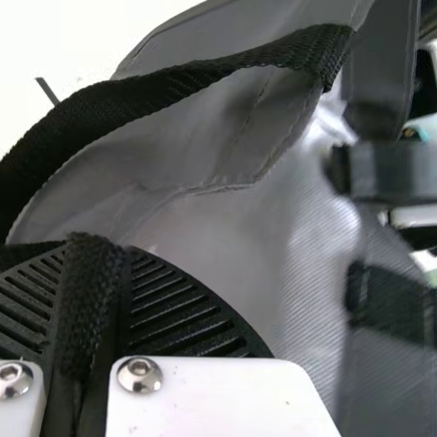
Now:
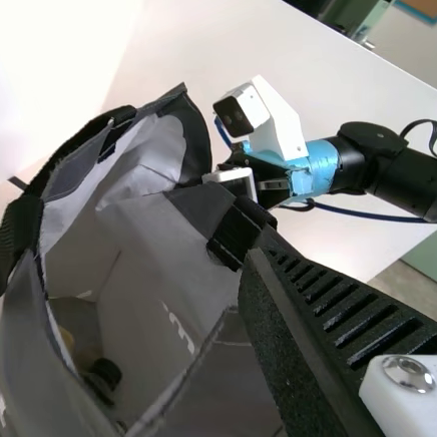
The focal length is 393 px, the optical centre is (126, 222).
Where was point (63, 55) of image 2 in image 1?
out of view
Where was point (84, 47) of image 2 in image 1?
out of view
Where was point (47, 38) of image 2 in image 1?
out of view
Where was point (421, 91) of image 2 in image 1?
out of view
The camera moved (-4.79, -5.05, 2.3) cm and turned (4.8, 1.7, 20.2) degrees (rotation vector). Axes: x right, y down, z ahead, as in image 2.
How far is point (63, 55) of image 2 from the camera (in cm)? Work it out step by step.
In image 1: out of view, so can't triangulate
Depth by eye ≈ 62.9 cm
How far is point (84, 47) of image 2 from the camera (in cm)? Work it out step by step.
In image 1: out of view, so can't triangulate
Depth by eye ≈ 67.3 cm
